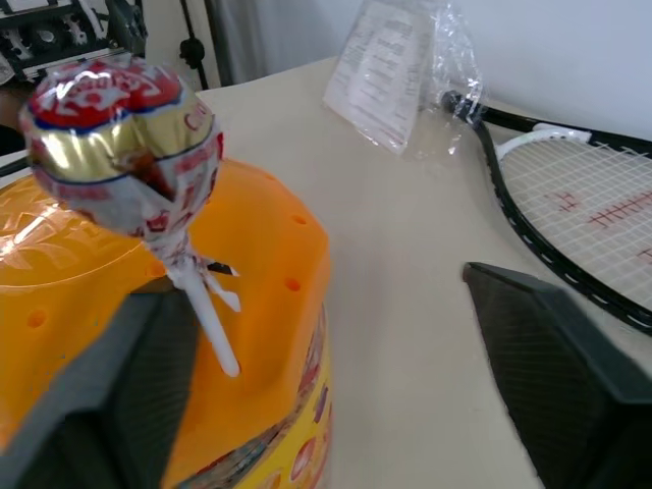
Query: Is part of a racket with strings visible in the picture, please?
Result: Yes, part of a strung racket is visible on the right.
Query: By how much does the camera's distance to the surface at (558,149) exceed its distance to the surface at (199,146)?
Result: 359 millimeters
Query: which one closer to camera, the surface at (59,272) or the surface at (351,97)?
Result: The surface at (59,272)
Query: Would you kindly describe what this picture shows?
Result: A wrapped lollipop stands in the orange lid of a container on a pale surface, with a racket and a clear plastic bag behind it and dark gripper fingers in the foreground.
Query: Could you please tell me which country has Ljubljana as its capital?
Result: Slovenia
Query: From where this photo was taken, how far away is the surface at (349,56)?
Result: 540 millimeters
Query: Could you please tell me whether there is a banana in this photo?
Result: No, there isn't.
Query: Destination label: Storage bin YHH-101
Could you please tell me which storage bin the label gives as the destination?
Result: The label gives storage bin YHH-101 as the destination.
Query: Need the camera-distance difference: the surface at (40,327) minus the point @ (128,152).
Result: 43 millimeters
